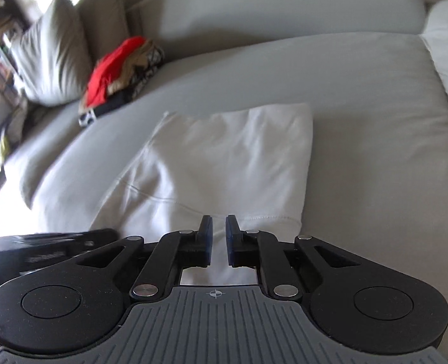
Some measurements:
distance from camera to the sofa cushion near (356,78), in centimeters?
33.6
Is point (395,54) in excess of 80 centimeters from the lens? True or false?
false
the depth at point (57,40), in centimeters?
60.8
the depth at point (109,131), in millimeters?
516
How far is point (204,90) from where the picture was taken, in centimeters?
47.0
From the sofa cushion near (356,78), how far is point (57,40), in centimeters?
98.8
